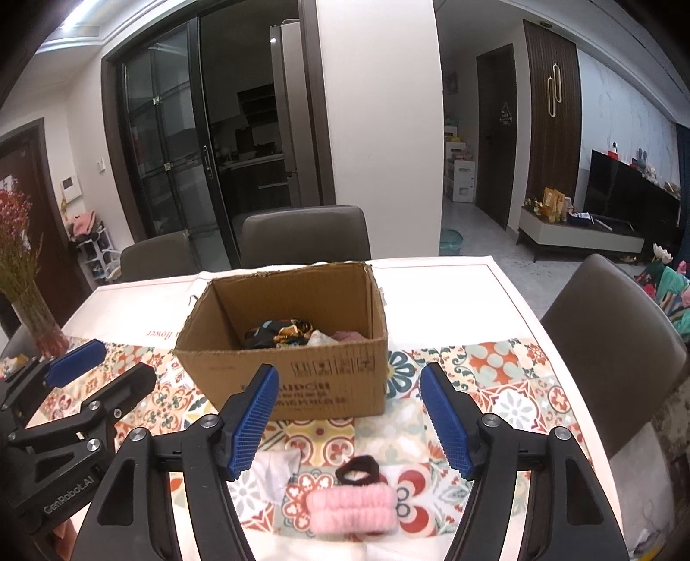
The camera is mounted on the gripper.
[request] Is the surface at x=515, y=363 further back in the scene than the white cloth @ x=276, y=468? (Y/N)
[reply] Y.
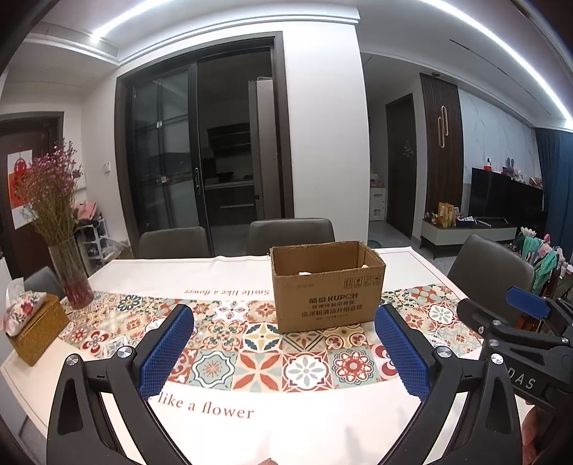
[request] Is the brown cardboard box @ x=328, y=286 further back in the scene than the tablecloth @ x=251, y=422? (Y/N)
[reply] Y.
